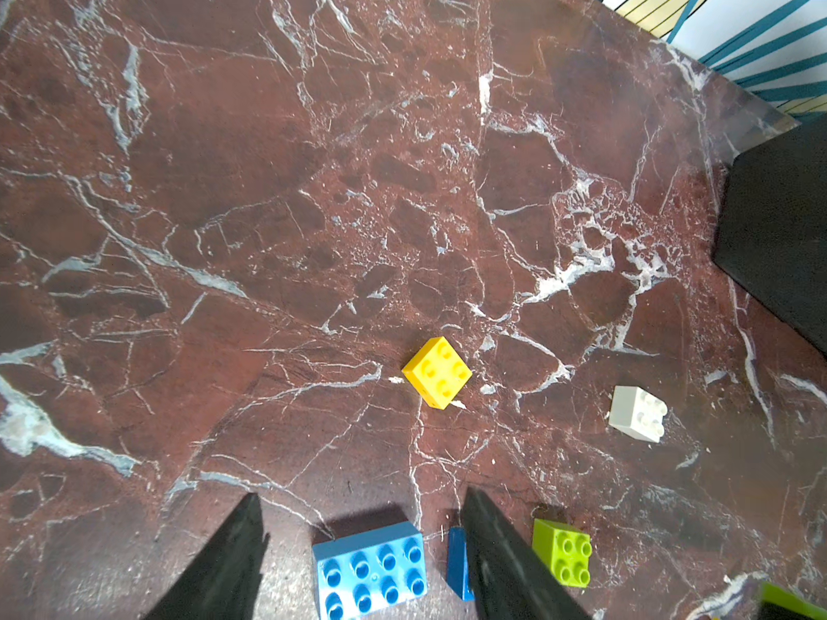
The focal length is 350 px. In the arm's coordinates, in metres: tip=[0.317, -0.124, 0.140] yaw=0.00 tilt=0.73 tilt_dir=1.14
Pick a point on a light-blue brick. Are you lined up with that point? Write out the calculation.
Light-blue brick: pixel (369, 572)
Where the gripper would land if lowered straight down: (291, 434)
Gap right in the picture ≈ 0.041 m
Gap up in the picture ≈ -0.067 m
Picture right, in the arm's axes = (cos(yaw), sin(yaw)) = (cos(0.00), sin(0.00)) = (1.000, 0.000)
Picture up, in the arm's axes = (-sin(yaw), cos(yaw)) = (0.000, 1.000)
Move = gap right × picture right + gap up × picture up = 0.041 × (1.000, 0.000) + (-0.067) × (0.000, 1.000) = (0.041, -0.067) m
New position = tip + move = (0.317, -0.124) + (0.041, -0.067) = (0.358, -0.191) m
Length of the move = √(0.041² + (-0.067)²) = 0.079 m
Lined up (within 0.02 m)? 0.079 ≥ 0.02, so no
